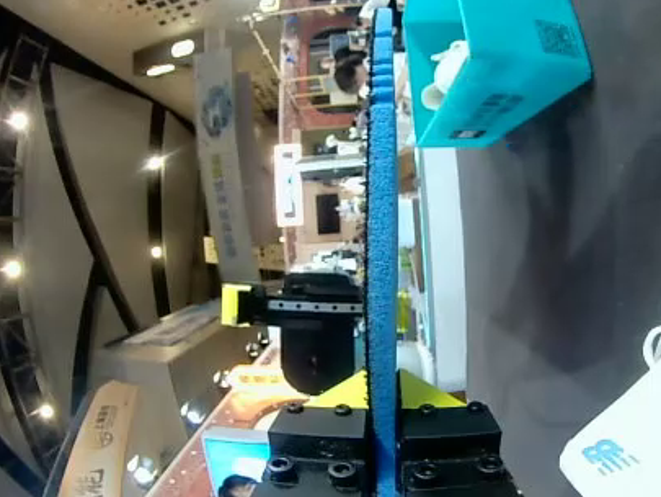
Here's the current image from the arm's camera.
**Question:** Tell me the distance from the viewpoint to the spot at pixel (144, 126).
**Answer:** 6.43 m.

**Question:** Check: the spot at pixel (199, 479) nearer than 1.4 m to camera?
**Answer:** No.

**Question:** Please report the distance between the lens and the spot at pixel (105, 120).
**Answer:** 5.39 m.

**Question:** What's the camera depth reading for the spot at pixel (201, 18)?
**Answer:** 5.00 m.

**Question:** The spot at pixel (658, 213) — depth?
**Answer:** 0.18 m.

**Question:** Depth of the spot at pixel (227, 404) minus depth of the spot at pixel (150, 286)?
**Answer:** -2.19 m.

